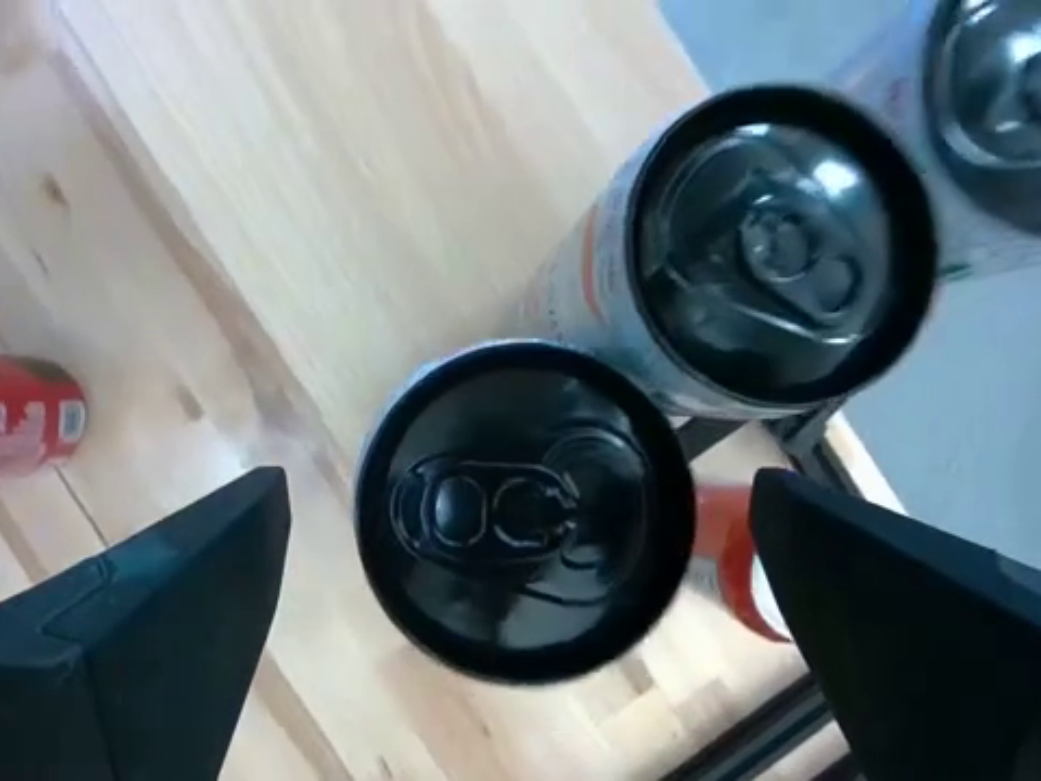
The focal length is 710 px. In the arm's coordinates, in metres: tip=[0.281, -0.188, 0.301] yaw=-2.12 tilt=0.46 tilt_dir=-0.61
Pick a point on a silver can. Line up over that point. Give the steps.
Silver can: pixel (781, 181)
Spot straight below the gripper: (475, 470)
Gap right in the picture ≈ 0.044 m
Gap up in the picture ≈ 0.055 m
Picture right, in the arm's axes = (cos(yaw), sin(yaw)) = (cos(-2.12), sin(-2.12)) = (-0.522, -0.853)
Picture up, in the arm's axes = (-sin(yaw), cos(yaw)) = (0.853, -0.522)
Move = gap right · picture right + gap up · picture up = 0.044 · (-0.522, -0.853) + 0.055 · (0.853, -0.522) = (0.024, -0.066) m
New position = tip + move = (0.281, -0.188) + (0.024, -0.066) = (0.305, -0.254) m
Length of the move = √(0.024² + (-0.066)²) = 0.070 m
Already lined up (within 0.02 m)? 0.070 ≥ 0.02, so no
